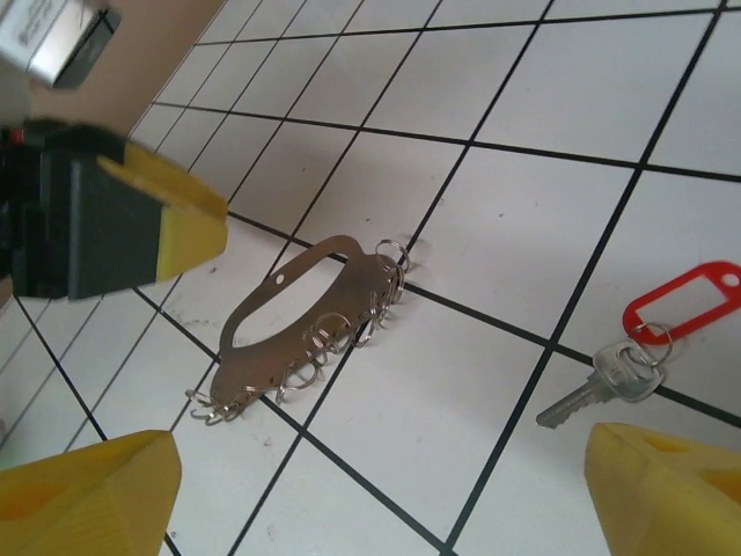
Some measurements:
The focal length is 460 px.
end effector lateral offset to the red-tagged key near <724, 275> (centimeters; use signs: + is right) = 14
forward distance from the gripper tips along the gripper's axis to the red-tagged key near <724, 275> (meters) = 0.10
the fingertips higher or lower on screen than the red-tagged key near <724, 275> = lower
